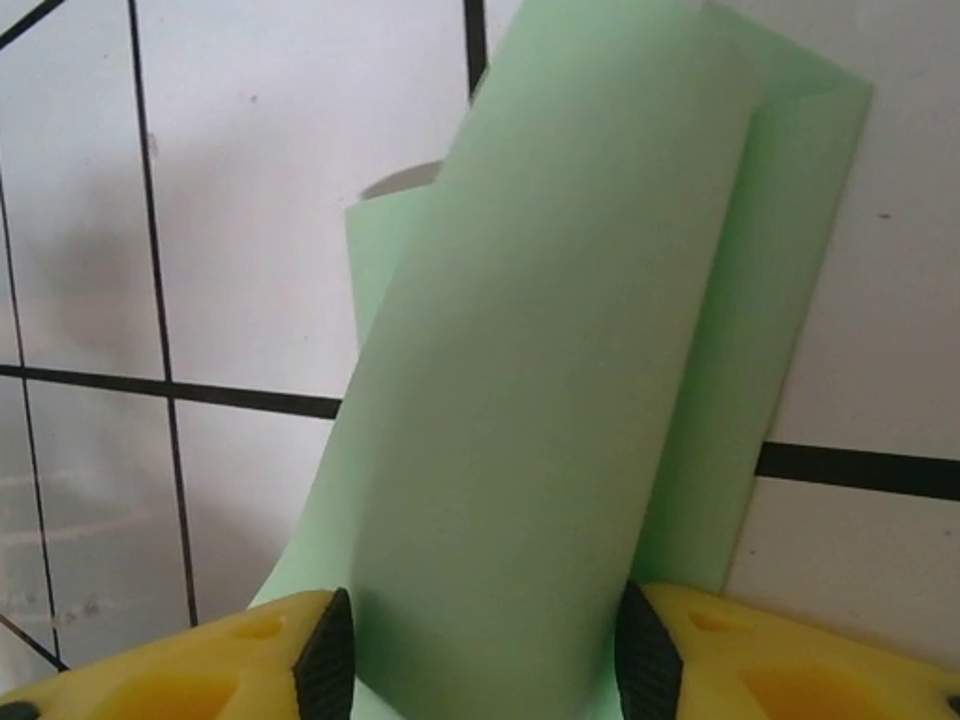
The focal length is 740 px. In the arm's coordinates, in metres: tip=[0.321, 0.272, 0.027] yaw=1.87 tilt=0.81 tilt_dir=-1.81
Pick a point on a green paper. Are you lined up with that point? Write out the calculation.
Green paper: at (476, 512)
Where the gripper would land, going straight down: (485, 626)
Offset right in the picture ≈ 0.001 m
Offset up in the picture ≈ 0.016 m
Picture right, in the arm's axes = (cos(yaw), sin(yaw)) = (cos(1.87), sin(1.87)) = (-0.295, 0.956)
Picture up, in the arm's axes = (-sin(yaw), cos(yaw)) = (-0.956, -0.295)
Move = offset right × picture right + offset up × picture up = 0.001 × (-0.295, 0.956) + 0.016 × (-0.956, -0.295) = (-0.016, -0.004) m
New position = tip + move = (0.321, 0.272) + (-0.016, -0.004) = (0.305, 0.268) m
Distance to move = √((-0.016)² + (-0.004)²) = 0.016 m
Lined up (within 0.02 m)? 0.016 < 0.02, so yes
